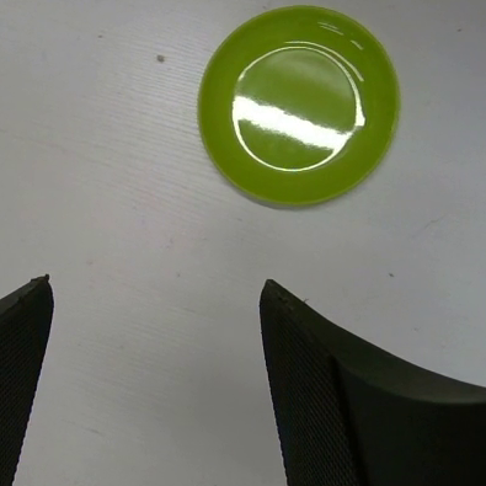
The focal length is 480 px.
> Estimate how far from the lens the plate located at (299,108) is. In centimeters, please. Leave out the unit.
37.9
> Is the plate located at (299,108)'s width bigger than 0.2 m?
No.
